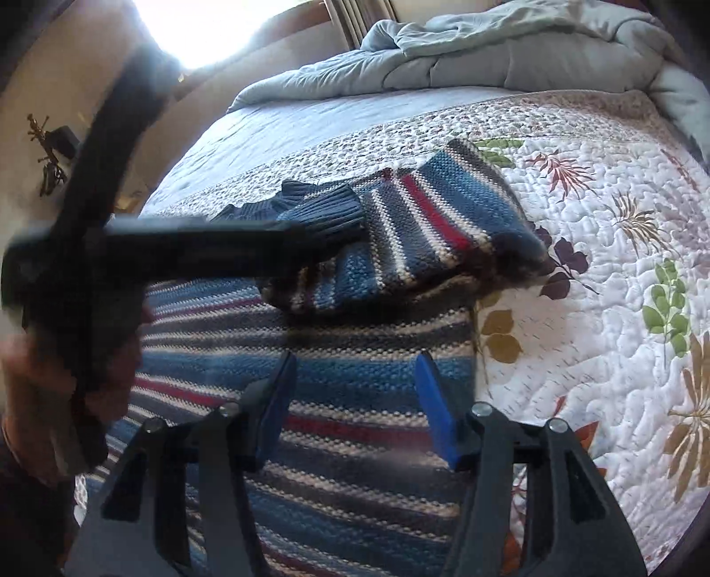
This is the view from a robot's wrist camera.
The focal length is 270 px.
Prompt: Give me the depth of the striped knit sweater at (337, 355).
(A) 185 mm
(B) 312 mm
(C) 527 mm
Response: A

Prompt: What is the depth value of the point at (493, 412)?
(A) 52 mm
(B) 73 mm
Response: B

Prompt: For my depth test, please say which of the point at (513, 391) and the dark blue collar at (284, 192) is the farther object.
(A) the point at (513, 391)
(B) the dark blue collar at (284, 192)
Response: B

